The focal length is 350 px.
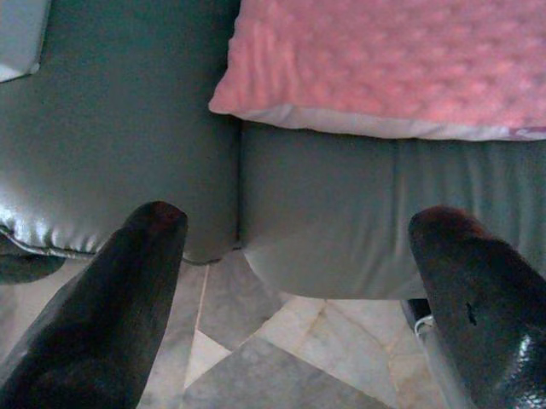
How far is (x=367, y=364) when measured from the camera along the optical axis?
690mm

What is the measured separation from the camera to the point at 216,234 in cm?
30.5

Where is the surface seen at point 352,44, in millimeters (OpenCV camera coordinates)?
(56, -116, 243)

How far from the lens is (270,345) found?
0.748 metres

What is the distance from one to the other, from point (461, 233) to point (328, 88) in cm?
19.8

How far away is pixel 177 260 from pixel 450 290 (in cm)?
6.9

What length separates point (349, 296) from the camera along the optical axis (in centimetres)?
34.4

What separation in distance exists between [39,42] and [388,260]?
33.3cm

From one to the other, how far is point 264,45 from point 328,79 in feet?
0.179

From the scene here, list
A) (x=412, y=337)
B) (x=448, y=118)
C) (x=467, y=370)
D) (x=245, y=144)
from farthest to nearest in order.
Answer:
(x=412, y=337) → (x=245, y=144) → (x=448, y=118) → (x=467, y=370)

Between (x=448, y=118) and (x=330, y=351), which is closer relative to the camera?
(x=448, y=118)

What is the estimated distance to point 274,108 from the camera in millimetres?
269

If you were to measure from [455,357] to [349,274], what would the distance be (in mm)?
244

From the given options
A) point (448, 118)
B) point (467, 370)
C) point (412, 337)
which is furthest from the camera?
point (412, 337)

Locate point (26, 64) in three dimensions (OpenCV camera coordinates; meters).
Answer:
(-0.188, -0.109, 0.258)

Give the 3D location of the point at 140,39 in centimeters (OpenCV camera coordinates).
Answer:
(-10.7, -13.4, 27.0)

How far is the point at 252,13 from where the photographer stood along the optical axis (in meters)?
0.263

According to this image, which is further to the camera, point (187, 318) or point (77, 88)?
point (187, 318)

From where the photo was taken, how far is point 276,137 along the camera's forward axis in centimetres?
31.6

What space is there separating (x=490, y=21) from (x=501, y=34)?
0.011 m

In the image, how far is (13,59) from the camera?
256 millimetres

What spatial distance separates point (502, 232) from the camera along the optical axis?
0.277 metres

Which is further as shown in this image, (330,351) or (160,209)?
(330,351)
